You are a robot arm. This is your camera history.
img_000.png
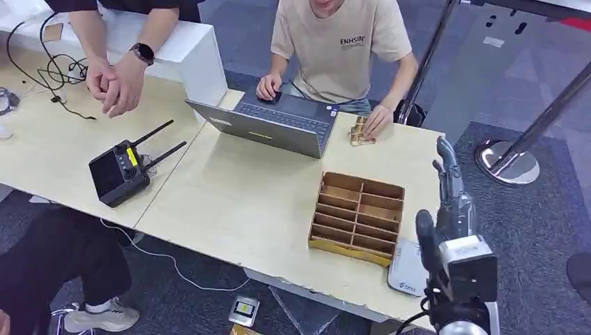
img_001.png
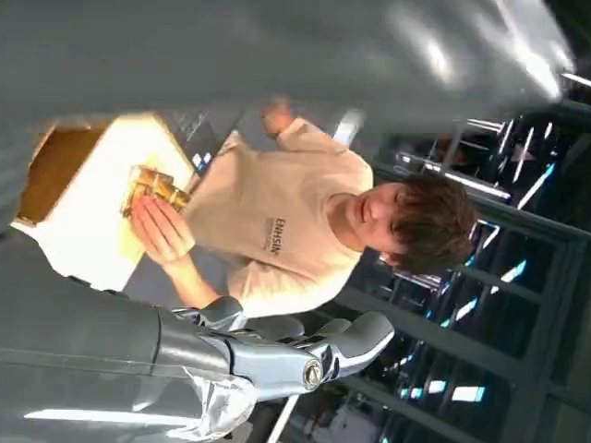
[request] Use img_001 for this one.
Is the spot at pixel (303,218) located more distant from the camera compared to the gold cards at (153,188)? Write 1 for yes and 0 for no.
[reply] 1
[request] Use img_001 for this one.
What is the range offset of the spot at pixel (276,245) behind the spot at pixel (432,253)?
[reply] Around 16.4cm
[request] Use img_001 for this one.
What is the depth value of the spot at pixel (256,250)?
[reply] Around 94.9cm
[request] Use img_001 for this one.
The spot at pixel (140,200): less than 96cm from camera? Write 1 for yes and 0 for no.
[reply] 1
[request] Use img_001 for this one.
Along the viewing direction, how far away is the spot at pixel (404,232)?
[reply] Around 77.2cm
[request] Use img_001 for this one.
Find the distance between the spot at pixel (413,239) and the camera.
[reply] Around 77.0cm
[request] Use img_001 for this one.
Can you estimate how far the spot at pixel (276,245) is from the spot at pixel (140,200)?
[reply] Around 37.5cm
